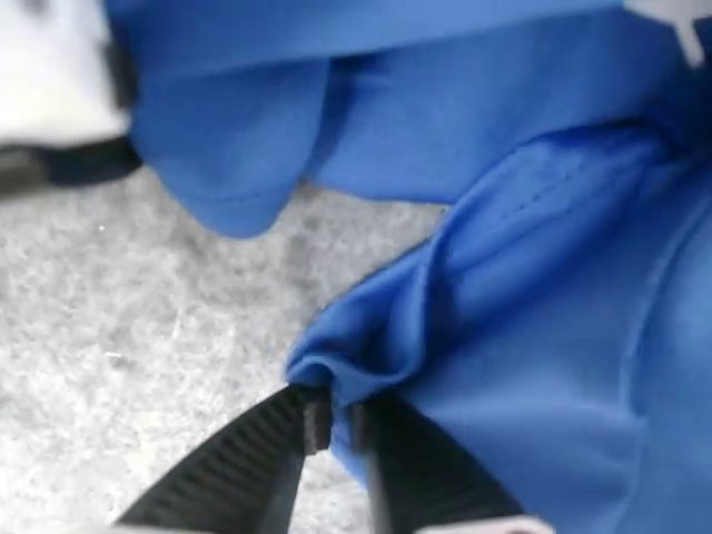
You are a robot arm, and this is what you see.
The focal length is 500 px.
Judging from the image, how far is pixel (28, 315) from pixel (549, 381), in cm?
Just about 12.2 centimetres.
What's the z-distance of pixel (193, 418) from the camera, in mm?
131 millimetres, roughly.
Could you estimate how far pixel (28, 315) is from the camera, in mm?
It's roughly 118 millimetres from the lens.
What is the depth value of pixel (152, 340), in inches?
Roughly 4.8 inches.
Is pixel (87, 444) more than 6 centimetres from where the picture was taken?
yes
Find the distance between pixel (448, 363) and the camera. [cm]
About 11.9 centimetres.
